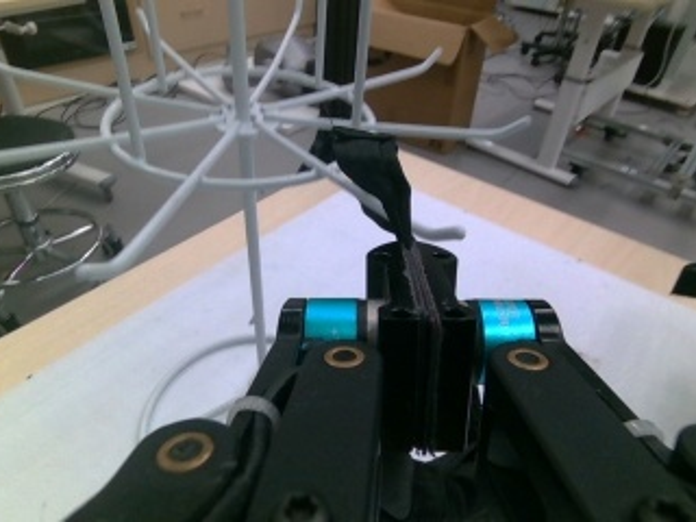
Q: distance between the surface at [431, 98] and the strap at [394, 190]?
It comes to 194.9 centimetres.
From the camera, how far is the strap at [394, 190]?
Roughly 12.0 centimetres from the viewpoint.
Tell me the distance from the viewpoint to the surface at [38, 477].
Estimated at 27.4 centimetres.
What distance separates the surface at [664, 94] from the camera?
Somewhere near 263.8 centimetres.
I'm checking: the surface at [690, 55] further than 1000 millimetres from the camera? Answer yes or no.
Yes
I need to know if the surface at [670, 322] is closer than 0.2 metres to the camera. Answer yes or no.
No
